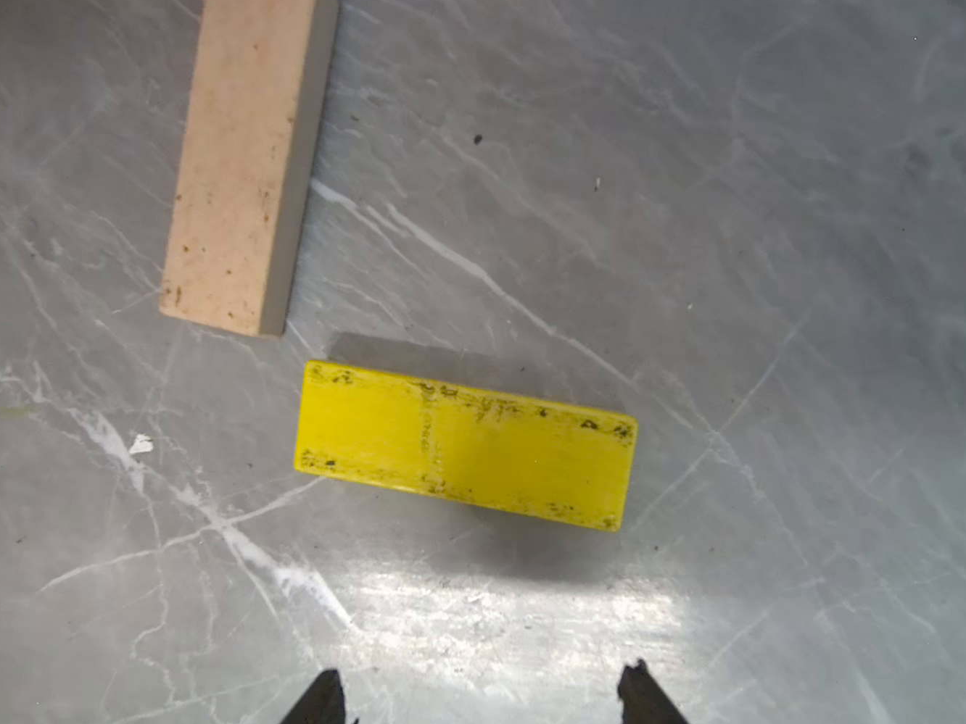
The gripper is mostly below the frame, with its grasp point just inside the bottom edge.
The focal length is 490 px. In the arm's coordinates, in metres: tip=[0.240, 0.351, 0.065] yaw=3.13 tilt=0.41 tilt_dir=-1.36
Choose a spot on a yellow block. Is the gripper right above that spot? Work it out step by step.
Yellow block: pixel (468, 444)
Going straight down, the gripper lands at: (504, 587)
Error right in the image ≈ -0.009 m
Error up in the image ≈ 0.042 m
Image right, in the arm's axes = (cos(yaw), sin(yaw)) = (cos(3.13), sin(3.13)) = (-1.000, 0.012)
Image up, in the arm's axes = (-sin(yaw), cos(yaw)) = (-0.012, -1.000)
Move = error right * image right + error up * image up = -0.009 * (-1.000, 0.012) + 0.042 * (-0.012, -1.000) = (0.008, -0.042) m
New position = tip + move = (0.240, 0.351) + (0.008, -0.042) = (0.248, 0.309) m
Length of the move = sqrt(0.008^2 + (-0.042)^2) = 0.043 m
Lined up (within 0.02 m)? 0.043 >= 0.02, so no
